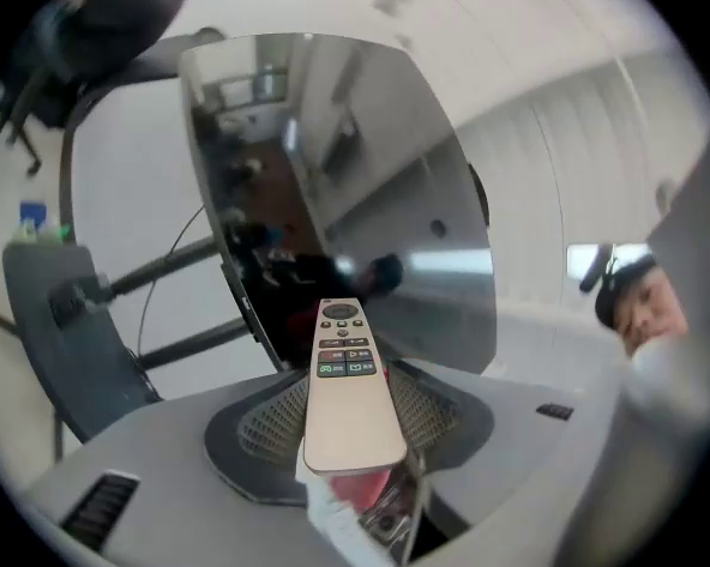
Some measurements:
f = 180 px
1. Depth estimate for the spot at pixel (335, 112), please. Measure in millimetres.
About 268 mm.
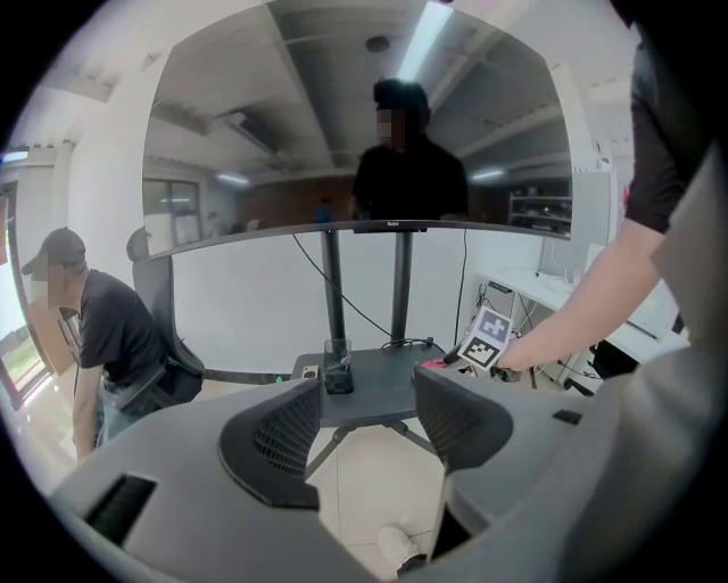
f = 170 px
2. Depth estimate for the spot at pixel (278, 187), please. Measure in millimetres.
About 257 mm.
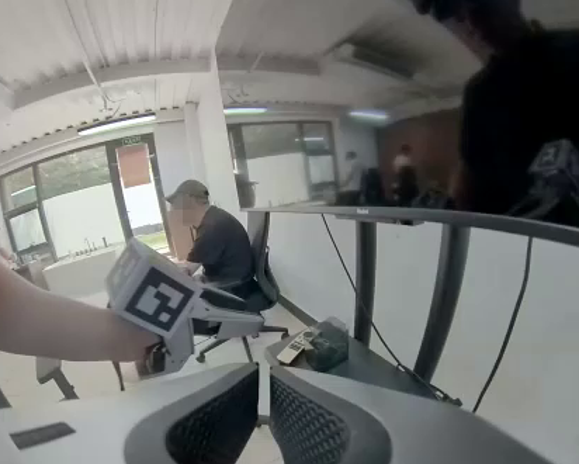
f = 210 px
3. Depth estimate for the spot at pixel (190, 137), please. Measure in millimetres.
About 3850 mm.
